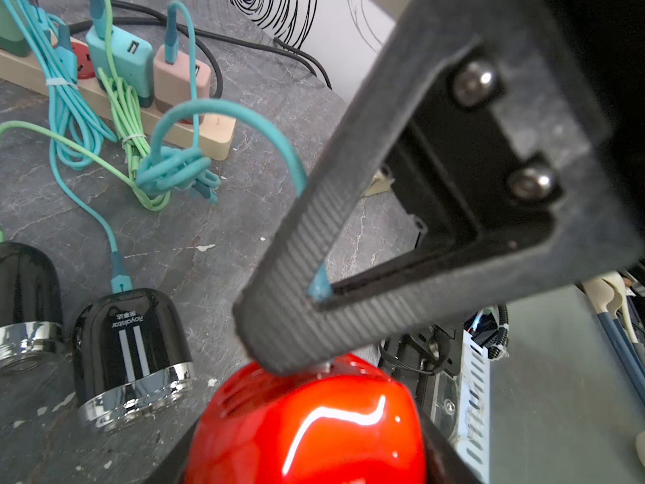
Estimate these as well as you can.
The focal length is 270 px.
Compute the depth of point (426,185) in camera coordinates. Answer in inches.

3.0 in

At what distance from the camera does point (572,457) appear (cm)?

31.6 cm

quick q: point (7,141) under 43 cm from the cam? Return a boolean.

true

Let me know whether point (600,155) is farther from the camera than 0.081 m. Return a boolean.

false

